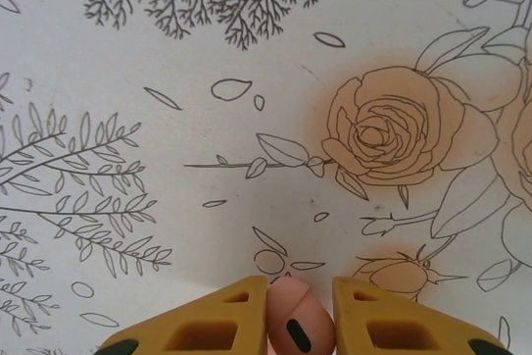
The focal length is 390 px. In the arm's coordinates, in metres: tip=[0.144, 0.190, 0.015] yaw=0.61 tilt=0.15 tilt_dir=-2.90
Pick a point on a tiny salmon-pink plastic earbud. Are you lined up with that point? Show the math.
Tiny salmon-pink plastic earbud: at (302, 331)
Where the gripper would land: (302, 297)
Error right in the picture ≈ 0.003 m
Error up in the picture ≈ 0.002 m
Picture right, in the arm's axes = (cos(yaw), sin(yaw)) = (cos(0.61), sin(0.61)) = (0.820, 0.573)
Picture up, in the arm's axes = (-sin(yaw), cos(yaw)) = (-0.573, 0.820)
Move = error right * picture right + error up * picture up = 0.003 * (0.820, 0.573) + 0.002 * (-0.573, 0.820) = (0.001, 0.003) m
Target = tip + move = (0.144, 0.190) + (0.001, 0.003) = (0.145, 0.193) m
Distance to move = sqrt(0.001^2 + 0.003^2) = 0.003 m
Lined up (within 0.02 m)? 0.003 < 0.02, so yes
